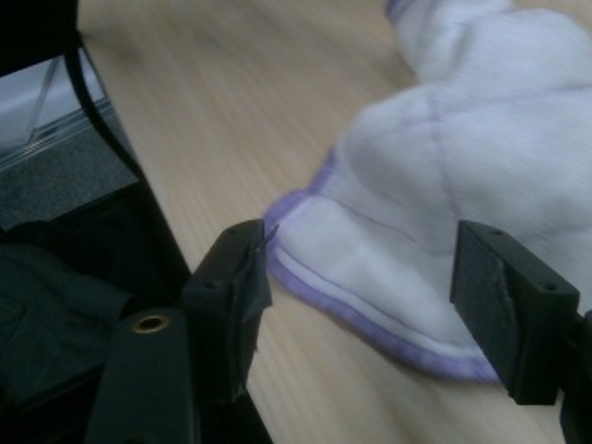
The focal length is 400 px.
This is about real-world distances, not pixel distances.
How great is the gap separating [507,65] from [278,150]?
0.102m

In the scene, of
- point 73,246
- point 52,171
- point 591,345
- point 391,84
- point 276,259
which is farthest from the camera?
point 52,171

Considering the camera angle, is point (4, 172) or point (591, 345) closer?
point (591, 345)

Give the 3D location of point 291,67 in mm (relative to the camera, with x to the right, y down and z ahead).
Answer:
(-2, -86, 225)

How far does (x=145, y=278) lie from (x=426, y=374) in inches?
8.15

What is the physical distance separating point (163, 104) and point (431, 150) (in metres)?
0.153

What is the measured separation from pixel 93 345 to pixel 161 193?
98 millimetres

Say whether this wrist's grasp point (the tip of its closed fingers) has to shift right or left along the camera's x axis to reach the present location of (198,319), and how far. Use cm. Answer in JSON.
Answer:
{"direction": "left", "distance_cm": 3.3}

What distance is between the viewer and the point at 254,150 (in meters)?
0.195

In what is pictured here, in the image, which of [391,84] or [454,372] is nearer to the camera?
[454,372]

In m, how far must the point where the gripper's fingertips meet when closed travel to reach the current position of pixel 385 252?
0.038

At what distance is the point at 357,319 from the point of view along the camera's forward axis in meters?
0.143

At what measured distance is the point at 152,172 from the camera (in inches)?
7.77

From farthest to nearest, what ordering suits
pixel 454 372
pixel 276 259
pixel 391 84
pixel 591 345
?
pixel 391 84, pixel 276 259, pixel 454 372, pixel 591 345

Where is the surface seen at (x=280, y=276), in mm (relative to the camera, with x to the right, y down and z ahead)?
(-6, 21, 156)

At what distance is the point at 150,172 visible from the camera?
0.648 ft

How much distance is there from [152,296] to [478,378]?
0.688 ft

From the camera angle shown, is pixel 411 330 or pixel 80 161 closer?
pixel 411 330

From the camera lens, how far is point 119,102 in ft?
0.753

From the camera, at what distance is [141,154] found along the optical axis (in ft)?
0.674

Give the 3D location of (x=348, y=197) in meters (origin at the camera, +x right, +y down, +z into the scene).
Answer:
(0.021, -0.010, 0.160)

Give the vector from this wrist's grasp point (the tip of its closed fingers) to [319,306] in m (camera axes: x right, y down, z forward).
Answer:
(-0.008, 0.024, 0.037)

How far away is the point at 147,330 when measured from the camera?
67 millimetres

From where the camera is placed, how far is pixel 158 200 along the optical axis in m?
0.188

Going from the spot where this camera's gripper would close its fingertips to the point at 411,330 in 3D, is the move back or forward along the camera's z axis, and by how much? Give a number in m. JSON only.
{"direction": "forward", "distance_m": 0.025}

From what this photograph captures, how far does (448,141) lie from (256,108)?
11.2 cm

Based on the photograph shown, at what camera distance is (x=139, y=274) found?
280 millimetres
